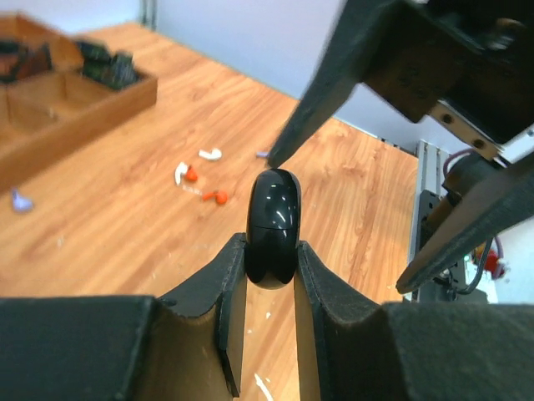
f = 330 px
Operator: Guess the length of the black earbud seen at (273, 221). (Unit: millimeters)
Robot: 46 mm.
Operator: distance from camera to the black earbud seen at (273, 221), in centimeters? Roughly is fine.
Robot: 12 cm.
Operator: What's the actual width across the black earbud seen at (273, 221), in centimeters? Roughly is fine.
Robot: 2 cm.
